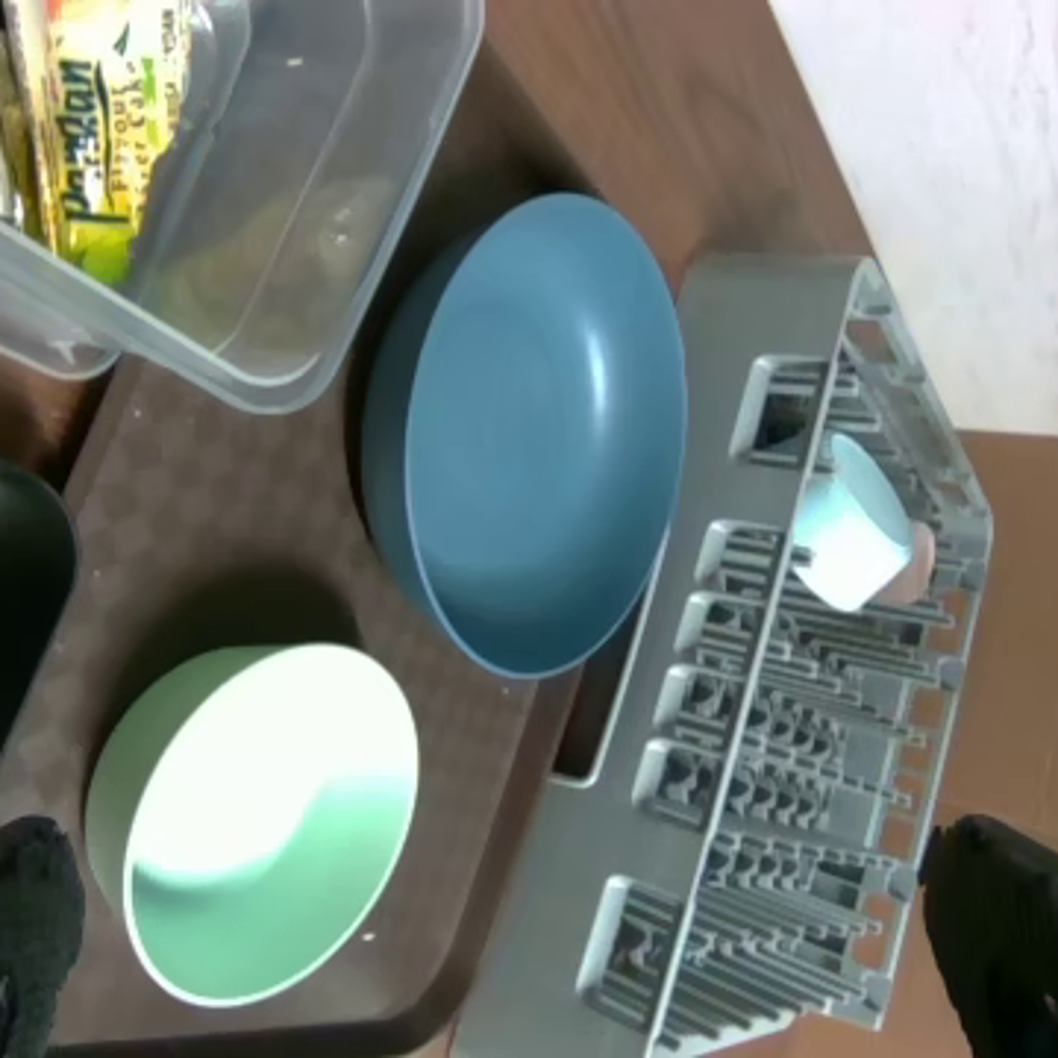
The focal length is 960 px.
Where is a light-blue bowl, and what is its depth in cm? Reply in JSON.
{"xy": [527, 392], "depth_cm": 44.7}
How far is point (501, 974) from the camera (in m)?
0.485
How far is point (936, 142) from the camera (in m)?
0.669
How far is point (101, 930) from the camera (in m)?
0.316
